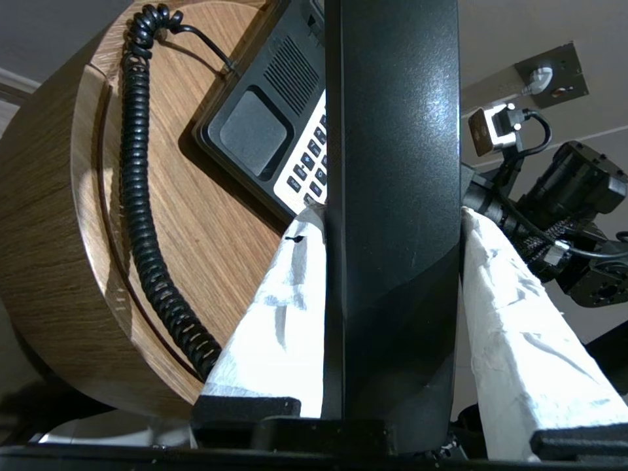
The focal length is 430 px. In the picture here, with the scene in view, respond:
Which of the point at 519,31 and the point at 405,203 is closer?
the point at 405,203

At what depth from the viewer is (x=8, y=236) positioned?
0.315m

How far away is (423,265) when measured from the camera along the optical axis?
95 millimetres

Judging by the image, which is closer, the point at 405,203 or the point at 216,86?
the point at 405,203

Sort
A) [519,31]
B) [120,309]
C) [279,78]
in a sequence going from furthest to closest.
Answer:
1. [519,31]
2. [279,78]
3. [120,309]

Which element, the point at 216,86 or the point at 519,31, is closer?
the point at 216,86

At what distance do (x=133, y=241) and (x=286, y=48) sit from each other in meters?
0.209

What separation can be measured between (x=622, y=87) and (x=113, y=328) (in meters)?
0.880

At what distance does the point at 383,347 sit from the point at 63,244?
0.241 meters

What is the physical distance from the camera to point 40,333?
323mm

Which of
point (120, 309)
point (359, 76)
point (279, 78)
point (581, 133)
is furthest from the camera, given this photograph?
point (581, 133)

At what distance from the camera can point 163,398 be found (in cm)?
29.3

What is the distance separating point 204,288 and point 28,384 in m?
0.596

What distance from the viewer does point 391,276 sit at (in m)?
0.097

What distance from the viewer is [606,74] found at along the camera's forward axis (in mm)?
685

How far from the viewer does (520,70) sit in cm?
66.3

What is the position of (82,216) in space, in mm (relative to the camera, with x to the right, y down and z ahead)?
(-133, -11, 258)

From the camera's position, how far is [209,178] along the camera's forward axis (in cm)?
33.3

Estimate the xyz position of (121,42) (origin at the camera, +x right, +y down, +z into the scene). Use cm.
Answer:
(-12.8, -12.9, 29.7)

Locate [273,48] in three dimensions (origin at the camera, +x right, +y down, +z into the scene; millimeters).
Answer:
(-33, -155, 357)

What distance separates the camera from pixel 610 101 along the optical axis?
760 mm

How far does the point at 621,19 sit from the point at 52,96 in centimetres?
69.6
